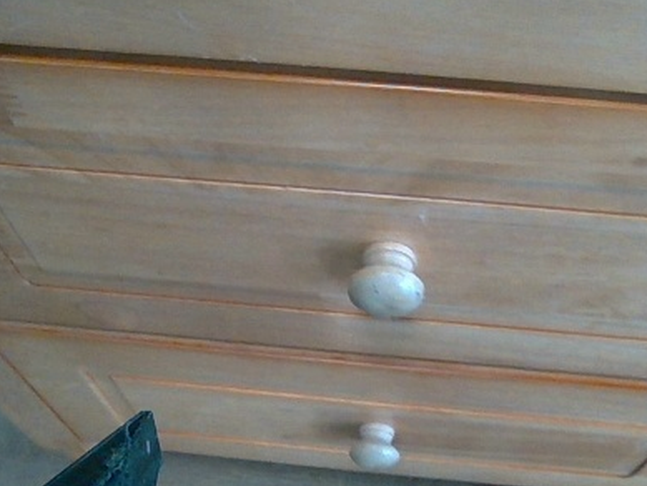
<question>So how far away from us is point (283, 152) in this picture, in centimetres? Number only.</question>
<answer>19.5</answer>
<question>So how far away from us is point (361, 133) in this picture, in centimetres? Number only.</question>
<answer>18.5</answer>
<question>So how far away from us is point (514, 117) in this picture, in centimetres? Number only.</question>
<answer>17.2</answer>
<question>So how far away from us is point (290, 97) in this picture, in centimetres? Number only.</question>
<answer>17.9</answer>
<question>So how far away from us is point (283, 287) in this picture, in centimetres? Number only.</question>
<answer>25.0</answer>
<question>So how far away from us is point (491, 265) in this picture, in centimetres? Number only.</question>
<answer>22.1</answer>
